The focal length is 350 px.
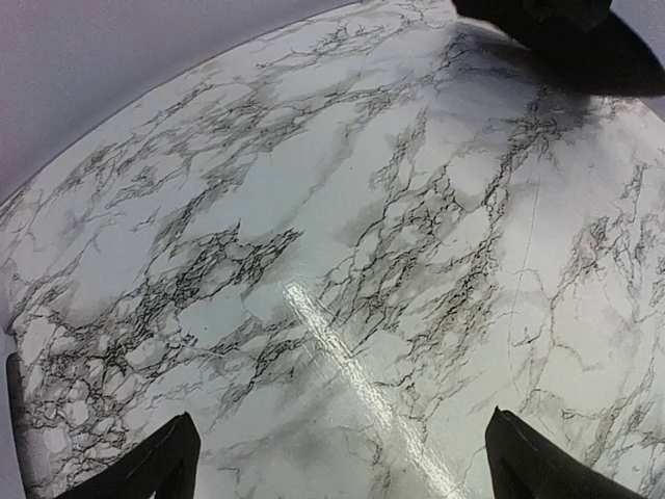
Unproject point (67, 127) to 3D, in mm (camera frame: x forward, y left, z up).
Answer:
(368, 383, 182)

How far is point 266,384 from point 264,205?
0.501 ft

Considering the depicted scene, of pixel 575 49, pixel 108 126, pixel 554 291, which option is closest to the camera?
pixel 554 291

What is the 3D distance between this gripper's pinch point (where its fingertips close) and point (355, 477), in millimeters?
150

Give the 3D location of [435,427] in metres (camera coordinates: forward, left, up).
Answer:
(0.219, -0.068, -0.120)

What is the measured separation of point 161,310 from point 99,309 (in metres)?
0.071

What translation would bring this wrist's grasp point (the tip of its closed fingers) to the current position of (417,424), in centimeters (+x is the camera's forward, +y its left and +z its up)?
(12.8, -5.3, -6.4)

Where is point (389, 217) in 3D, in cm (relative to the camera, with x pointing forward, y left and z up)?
(29.3, -4.2, 3.3)

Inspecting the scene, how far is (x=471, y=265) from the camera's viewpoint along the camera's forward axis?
271mm

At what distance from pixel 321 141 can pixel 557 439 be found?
336 millimetres

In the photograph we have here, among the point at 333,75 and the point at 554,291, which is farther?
the point at 333,75

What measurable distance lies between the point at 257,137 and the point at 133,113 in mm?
199

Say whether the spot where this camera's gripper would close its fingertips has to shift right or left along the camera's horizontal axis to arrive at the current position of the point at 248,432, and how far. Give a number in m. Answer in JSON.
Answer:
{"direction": "left", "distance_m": 0.065}

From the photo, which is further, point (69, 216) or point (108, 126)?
point (108, 126)

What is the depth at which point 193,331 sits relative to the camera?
10.10 inches

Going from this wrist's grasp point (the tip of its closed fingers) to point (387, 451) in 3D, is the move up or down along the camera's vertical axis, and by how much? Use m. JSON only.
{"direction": "down", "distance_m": 0.081}

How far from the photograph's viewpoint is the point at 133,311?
0.265 meters

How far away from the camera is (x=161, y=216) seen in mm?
305

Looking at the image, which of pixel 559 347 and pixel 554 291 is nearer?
pixel 559 347

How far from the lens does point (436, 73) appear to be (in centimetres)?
38.1

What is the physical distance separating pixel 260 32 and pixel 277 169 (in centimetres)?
30.1

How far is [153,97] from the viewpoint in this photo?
39.0 centimetres

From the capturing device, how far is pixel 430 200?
0.299 m

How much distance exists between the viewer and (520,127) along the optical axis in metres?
0.339

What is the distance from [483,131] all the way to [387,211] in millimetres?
152

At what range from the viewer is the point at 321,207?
30.0 centimetres

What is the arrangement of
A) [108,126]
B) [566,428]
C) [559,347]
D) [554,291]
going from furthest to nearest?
[108,126] > [554,291] > [559,347] > [566,428]
